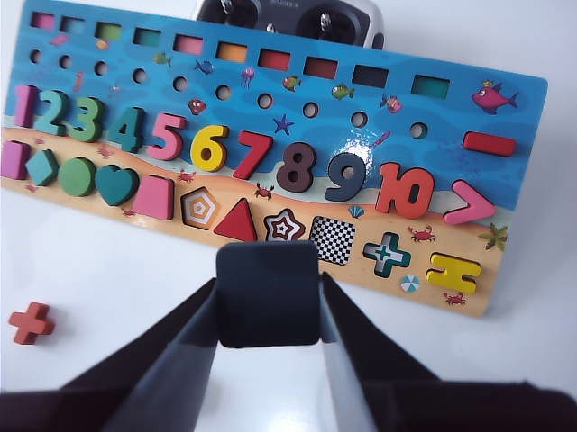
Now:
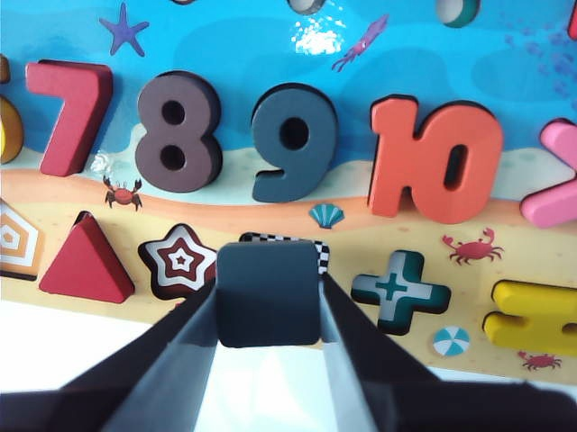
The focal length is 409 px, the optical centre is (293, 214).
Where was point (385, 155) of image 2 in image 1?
[384, 185]
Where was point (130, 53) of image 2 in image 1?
[283, 133]
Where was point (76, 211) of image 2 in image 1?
[239, 197]
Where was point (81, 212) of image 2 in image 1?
[242, 198]
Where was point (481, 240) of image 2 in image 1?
[426, 231]
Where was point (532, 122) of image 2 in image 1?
[448, 179]
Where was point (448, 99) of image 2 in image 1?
[412, 166]
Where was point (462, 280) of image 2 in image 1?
[416, 250]
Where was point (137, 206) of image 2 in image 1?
[269, 198]
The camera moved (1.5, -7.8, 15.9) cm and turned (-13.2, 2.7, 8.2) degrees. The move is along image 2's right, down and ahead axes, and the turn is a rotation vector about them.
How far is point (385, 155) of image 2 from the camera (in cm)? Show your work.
In image 1: (384, 185)
Lens distortion: small
With the camera's turn undone = (384, 185) rotated by (13.2, -2.7, -8.2) degrees = (356, 76)
Parallax in y = 76 - 155 = -79 px
Pixels from centre = 76 - 214 = -138 px
Depth = (focal length × move down - pixels from centre × move ahead) / parallax = (409 × (-7.8) - (-138) × 15.9) / (-79) = (-3190.2 - (-2194.2)) / (-79) = -996 / (-79) = 12.6 cm
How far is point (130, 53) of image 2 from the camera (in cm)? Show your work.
In image 1: (283, 133)
Lens distortion: small
With the camera's turn undone = (283, 133) rotated by (13.2, -2.7, -8.2) degrees = (243, 32)
Parallax in x = 243 - 130 = 113 px
Pixels from centre = 243 - 293 = -50 px
Depth = (focal length × move right - pixels from centre × move ahead) / parallax = (409 × 1.5 - (-50) × 15.9) / 113 = (613.5 - (-795)) / 113 = 1408.5 / 113 = 12.5 cm
